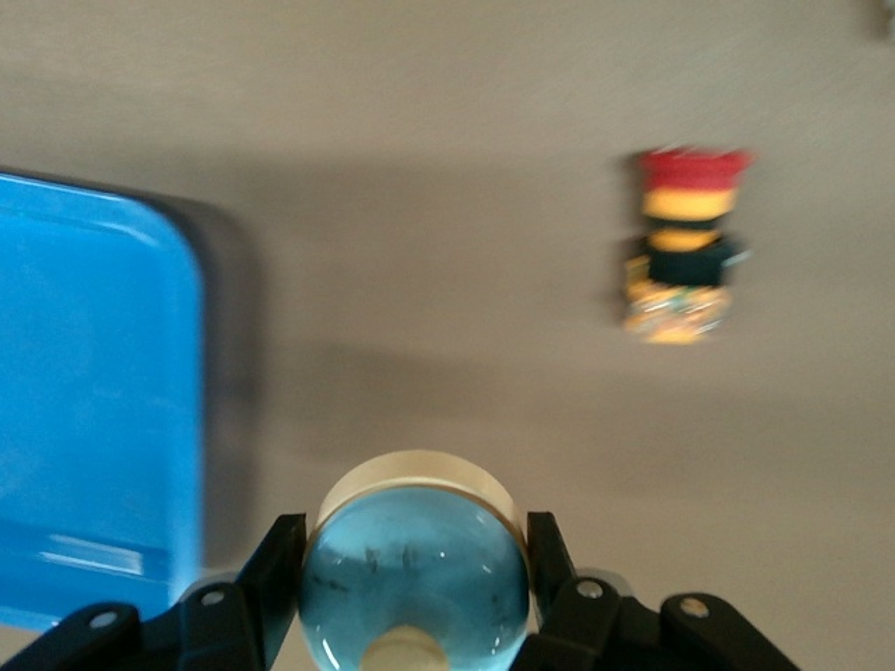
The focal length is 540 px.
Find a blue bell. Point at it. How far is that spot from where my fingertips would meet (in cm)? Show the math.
Where the fingertips would meet: pixel (415, 534), depth: about 16.4 cm
Blue bell: pixel (414, 582), depth: about 12.0 cm
Ahead = object depth - fingertip depth = 12.0 - 16.4 = -4.4 cm
Right of the fingertips: about 0.3 cm
Down from the fingertips: about -0.5 cm
Total distance = sqrt(ahead^2 + right^2 + down^2) = sqrt((-4.4)^2 + 0.3^2 + (-0.5)^2) = 4.4 cm
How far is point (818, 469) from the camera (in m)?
0.270
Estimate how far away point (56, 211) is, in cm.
22.8
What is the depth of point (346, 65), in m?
0.227
